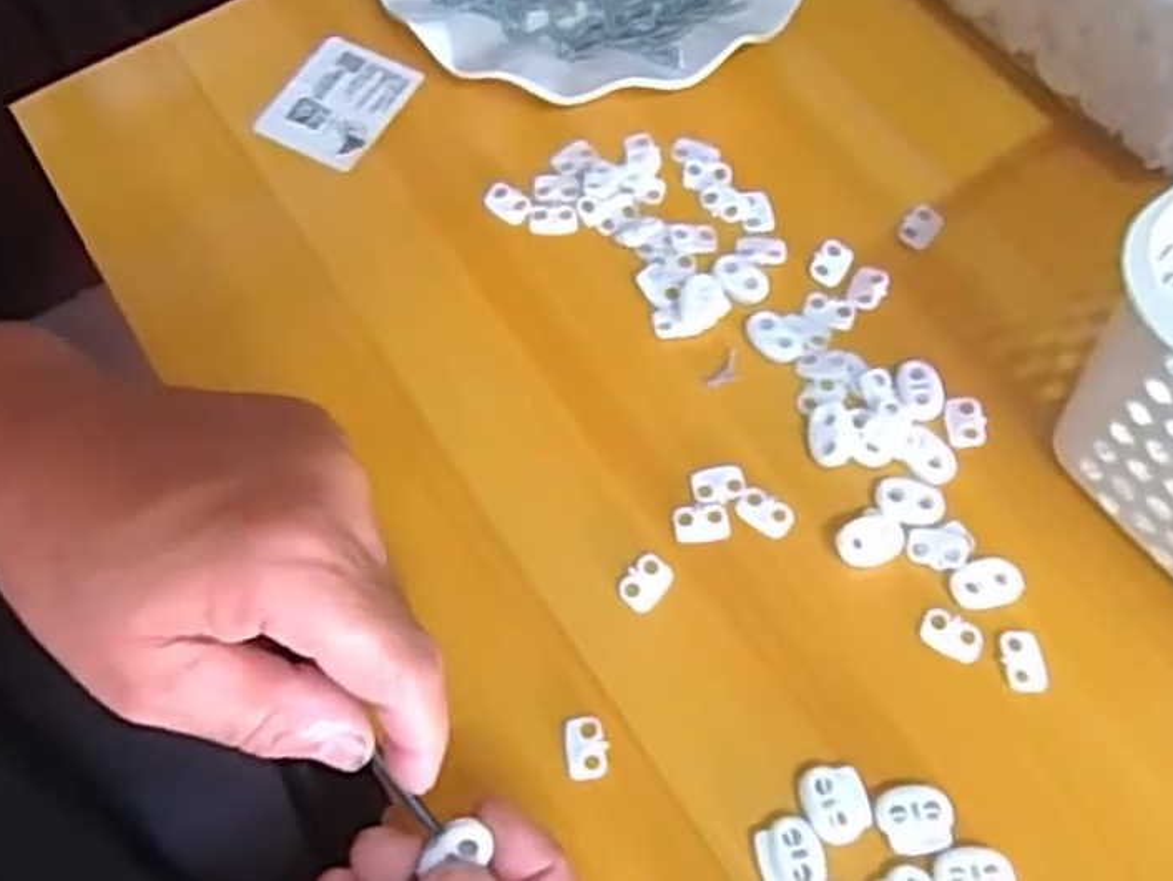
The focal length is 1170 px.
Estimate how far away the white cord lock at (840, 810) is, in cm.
35.5
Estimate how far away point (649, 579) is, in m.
0.389
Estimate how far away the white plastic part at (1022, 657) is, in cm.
37.3
